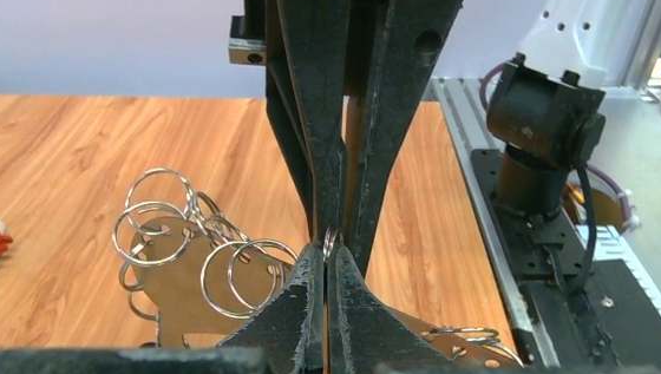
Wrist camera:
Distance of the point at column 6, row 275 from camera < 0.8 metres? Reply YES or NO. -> YES
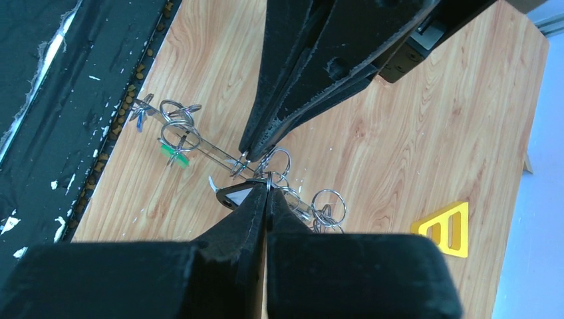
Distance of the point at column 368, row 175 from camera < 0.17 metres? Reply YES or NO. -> NO
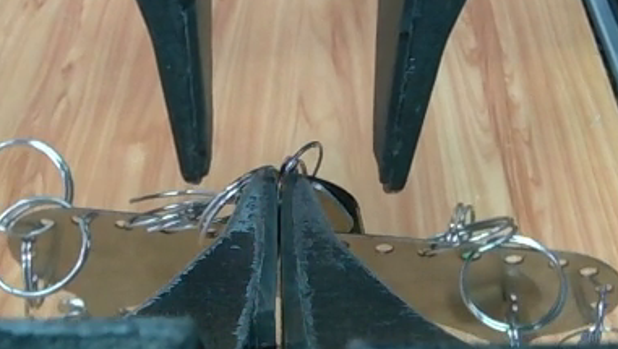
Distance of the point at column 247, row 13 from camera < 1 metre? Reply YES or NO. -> YES
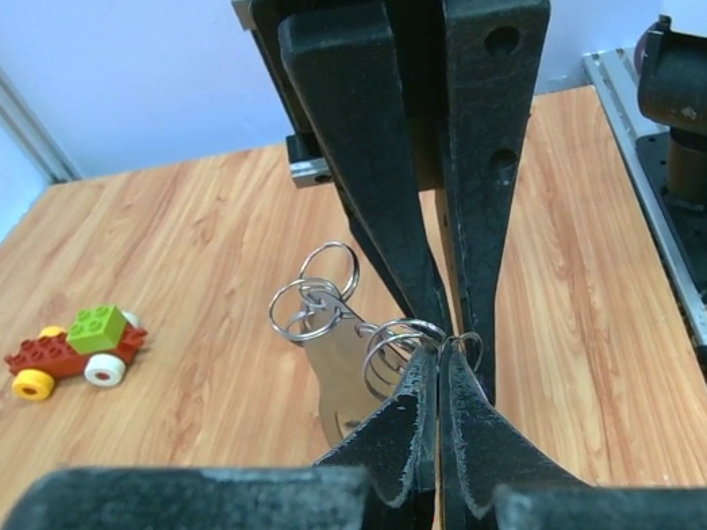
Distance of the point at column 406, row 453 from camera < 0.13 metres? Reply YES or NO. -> YES
